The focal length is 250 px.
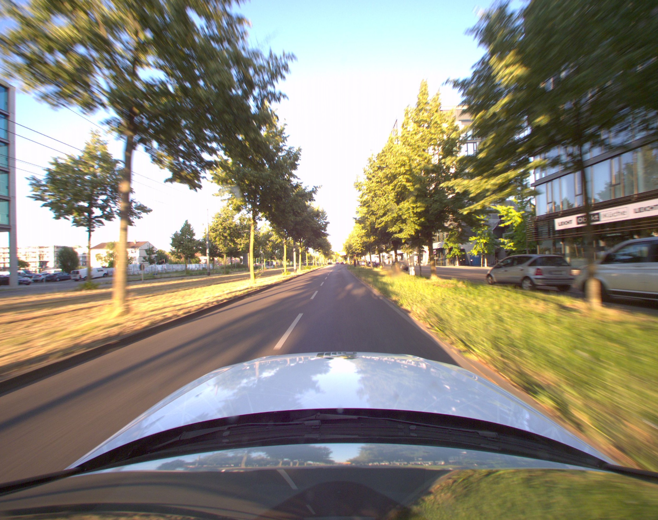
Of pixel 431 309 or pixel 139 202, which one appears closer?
pixel 431 309

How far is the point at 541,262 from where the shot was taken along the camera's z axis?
10.2 m

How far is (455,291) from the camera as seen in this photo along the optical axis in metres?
10.6

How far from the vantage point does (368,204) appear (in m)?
15.4

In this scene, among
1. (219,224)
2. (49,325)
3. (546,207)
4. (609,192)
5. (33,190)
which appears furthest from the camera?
(219,224)

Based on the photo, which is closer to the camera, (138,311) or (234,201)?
(138,311)

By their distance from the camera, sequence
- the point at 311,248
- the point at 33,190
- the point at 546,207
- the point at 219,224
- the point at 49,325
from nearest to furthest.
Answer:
the point at 49,325, the point at 33,190, the point at 546,207, the point at 219,224, the point at 311,248

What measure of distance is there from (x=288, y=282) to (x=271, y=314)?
454 inches

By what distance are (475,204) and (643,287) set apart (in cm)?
468

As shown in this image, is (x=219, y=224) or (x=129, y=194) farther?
(x=219, y=224)

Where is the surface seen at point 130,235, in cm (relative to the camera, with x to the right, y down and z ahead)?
(-530, -59, 641)

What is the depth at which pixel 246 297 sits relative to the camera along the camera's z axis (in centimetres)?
1058

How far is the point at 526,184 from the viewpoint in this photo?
239 inches

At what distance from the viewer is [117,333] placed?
4.84m

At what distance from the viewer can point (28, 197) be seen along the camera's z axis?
1411 cm

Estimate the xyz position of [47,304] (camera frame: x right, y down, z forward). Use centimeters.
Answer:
(-1113, 177, 959)

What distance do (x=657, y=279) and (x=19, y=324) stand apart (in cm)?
1614

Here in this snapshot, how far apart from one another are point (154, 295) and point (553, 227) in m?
29.8

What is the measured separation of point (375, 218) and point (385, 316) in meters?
10.3

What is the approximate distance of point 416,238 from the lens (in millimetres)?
19399

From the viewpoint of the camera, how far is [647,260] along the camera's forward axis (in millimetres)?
6382

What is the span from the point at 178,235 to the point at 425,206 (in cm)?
4707

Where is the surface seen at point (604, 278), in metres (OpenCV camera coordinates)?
(8.15, 0.60, 7.41)
